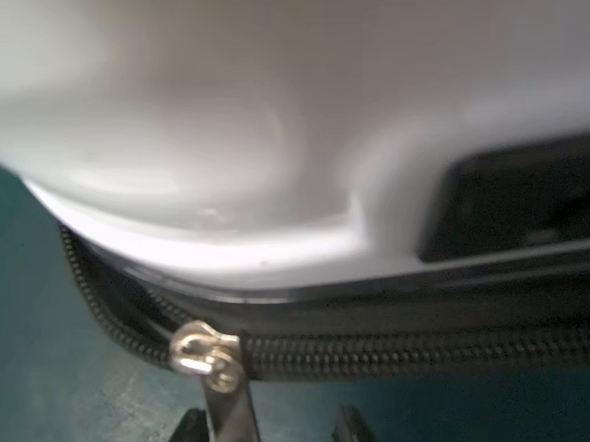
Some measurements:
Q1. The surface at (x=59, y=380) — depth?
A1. Estimated at 8 in.

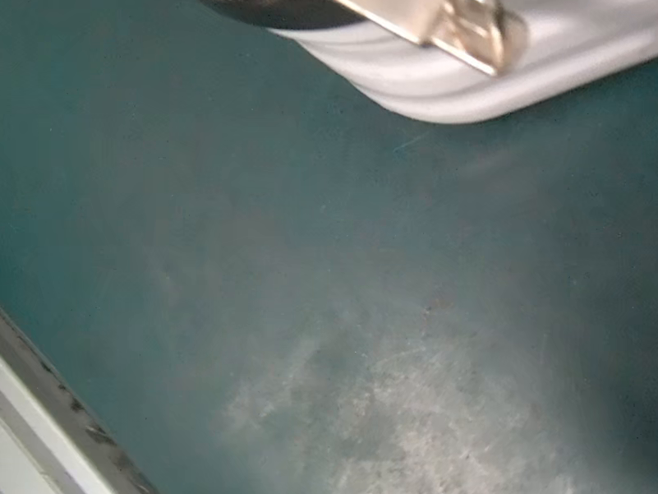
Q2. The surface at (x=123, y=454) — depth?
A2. Estimated at 10 in.

